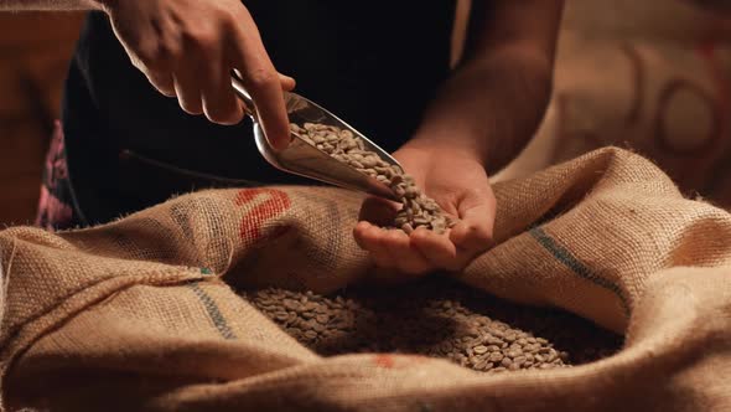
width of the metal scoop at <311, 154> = 0.07 meters.
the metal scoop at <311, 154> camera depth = 1.27 meters.
